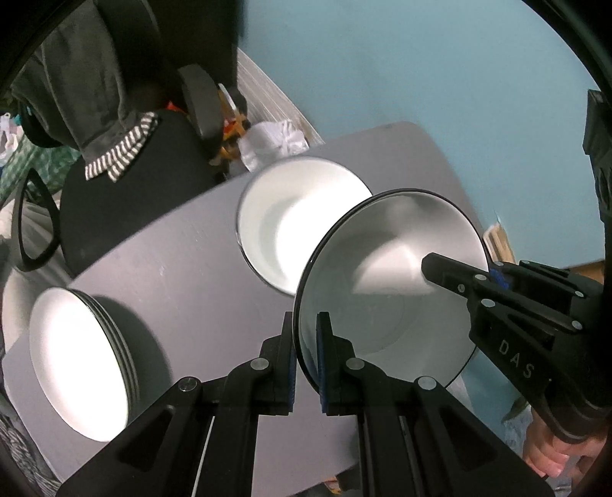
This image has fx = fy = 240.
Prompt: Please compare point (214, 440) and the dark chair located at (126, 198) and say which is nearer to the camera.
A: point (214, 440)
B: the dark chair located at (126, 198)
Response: A

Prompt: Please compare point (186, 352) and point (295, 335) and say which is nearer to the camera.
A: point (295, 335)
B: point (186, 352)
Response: A

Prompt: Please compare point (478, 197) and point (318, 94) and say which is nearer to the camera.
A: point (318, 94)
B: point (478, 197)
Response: B

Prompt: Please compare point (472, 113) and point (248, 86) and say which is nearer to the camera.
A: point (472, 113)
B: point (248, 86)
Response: A

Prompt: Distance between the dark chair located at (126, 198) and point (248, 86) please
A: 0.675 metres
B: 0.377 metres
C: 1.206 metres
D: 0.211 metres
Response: A

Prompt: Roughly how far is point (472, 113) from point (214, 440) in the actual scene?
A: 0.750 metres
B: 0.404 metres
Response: B

